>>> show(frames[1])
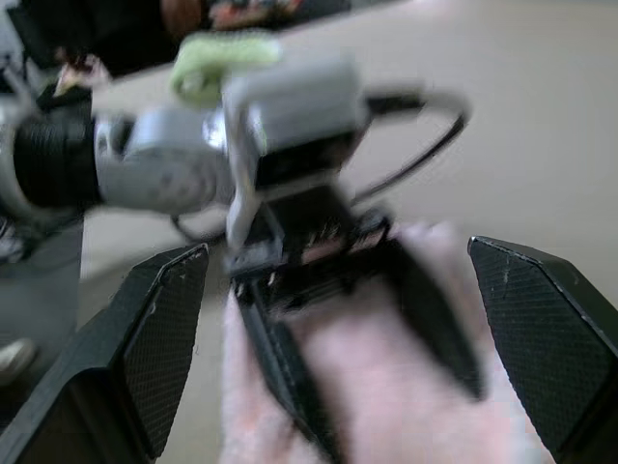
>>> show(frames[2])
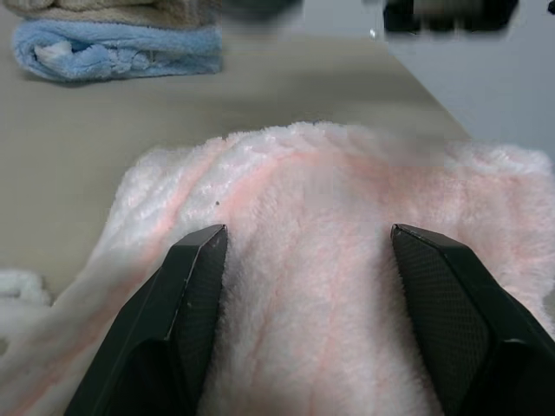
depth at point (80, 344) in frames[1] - 59 millimeters
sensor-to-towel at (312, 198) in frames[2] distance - 113 millimeters
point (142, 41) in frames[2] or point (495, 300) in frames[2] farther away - point (142, 41) in frames[2]
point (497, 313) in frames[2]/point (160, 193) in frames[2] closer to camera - point (497, 313) in frames[2]
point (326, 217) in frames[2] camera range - 108 millimeters
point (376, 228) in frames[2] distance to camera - 106 millimeters
